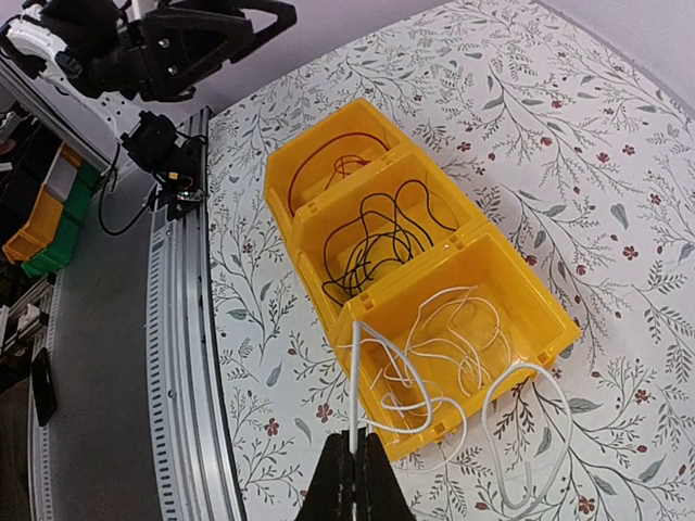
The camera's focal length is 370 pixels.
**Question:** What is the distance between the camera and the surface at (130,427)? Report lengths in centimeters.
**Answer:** Approx. 42.4cm.

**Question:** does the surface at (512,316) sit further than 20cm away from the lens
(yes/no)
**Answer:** Yes.

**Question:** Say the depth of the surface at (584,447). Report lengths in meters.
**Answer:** Approx. 0.244m.

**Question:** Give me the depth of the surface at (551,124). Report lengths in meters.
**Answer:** Approx. 0.402m.

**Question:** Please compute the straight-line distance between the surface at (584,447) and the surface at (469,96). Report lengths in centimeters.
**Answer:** Approx. 45.5cm.

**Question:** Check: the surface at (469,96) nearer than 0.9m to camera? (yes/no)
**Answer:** Yes.

